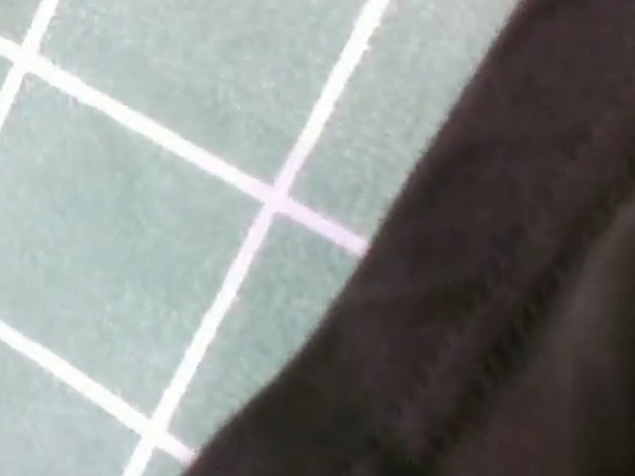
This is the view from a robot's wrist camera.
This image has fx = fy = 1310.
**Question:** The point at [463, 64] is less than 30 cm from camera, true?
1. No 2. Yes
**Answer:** 2

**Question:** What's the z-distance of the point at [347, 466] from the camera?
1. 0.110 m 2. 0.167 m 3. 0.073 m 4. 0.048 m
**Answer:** 2

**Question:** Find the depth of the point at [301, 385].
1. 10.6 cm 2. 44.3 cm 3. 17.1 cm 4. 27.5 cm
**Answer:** 3

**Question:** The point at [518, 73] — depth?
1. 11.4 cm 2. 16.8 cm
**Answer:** 2

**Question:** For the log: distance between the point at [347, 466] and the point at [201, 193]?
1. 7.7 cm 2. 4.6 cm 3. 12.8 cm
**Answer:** 2

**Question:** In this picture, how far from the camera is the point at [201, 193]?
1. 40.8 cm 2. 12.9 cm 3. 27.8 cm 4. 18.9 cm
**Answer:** 4

